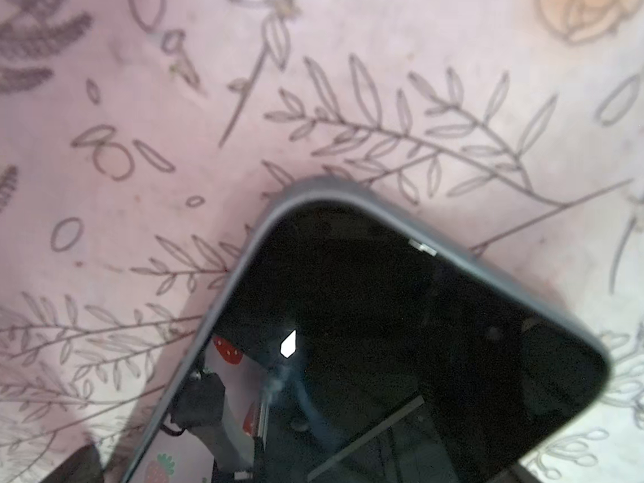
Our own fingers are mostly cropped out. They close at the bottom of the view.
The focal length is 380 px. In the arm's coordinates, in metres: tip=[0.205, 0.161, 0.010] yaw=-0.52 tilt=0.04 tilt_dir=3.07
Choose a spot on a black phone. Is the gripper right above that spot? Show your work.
Black phone: pixel (428, 370)
Spot straight below the gripper: (284, 466)
Gap right in the image ≈ 0.030 m
Gap up in the image ≈ 0.032 m
Image right, in the arm's axes = (cos(yaw), sin(yaw)) = (cos(-0.52), sin(-0.52)) = (0.868, -0.497)
Image up, in the arm's axes = (-sin(yaw), cos(yaw)) = (0.497, 0.868)
Move = gap right × image right + gap up × image up = 0.030 × (0.868, -0.497) + 0.032 × (0.497, 0.868) = (0.042, 0.013) m
New position = tip + move = (0.205, 0.161) + (0.042, 0.013) = (0.247, 0.174) m
Distance to move = √(0.042² + 0.013²) = 0.044 m
Lined up (within 0.02 m)? 0.044 ≥ 0.02, so no
